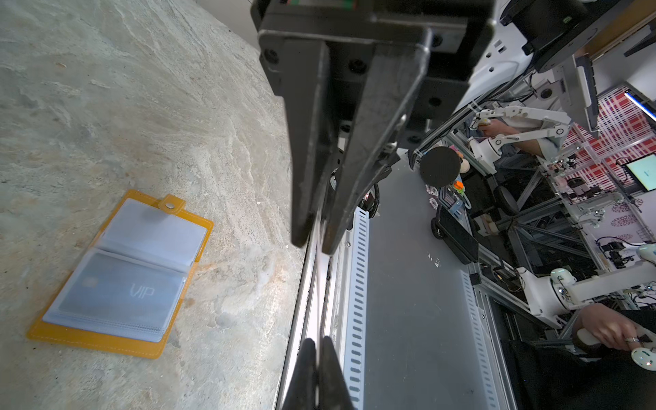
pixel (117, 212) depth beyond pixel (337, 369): 0.195 m
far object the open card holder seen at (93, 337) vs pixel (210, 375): Pixel (210, 375)
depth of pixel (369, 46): 0.088 m
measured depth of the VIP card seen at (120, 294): 0.236 m
